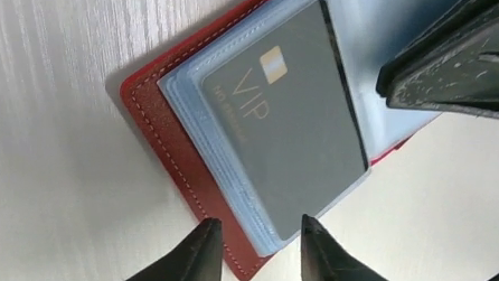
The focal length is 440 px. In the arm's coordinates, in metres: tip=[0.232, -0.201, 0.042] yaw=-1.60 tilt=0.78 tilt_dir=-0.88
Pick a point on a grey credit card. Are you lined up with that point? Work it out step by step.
Grey credit card: pixel (280, 103)
Spot straight below the gripper: (220, 200)
Offset right in the image ~ 0.023 m
Offset up in the image ~ 0.036 m
Image right, in the arm's axes = (cos(yaw), sin(yaw)) = (cos(-1.60), sin(-1.60)) = (-0.029, -1.000)
Image up, in the arm's axes = (-sin(yaw), cos(yaw)) = (1.000, -0.029)
Move = offset right * image right + offset up * image up = 0.023 * (-0.029, -1.000) + 0.036 * (1.000, -0.029) = (0.035, -0.024) m
Goal = tip + move = (0.232, -0.201) + (0.035, -0.024) = (0.267, -0.225) m
Length of the move = sqrt(0.035**2 + (-0.024)**2) = 0.042 m
Lined up (within 0.02 m)? 0.042 >= 0.02, so no
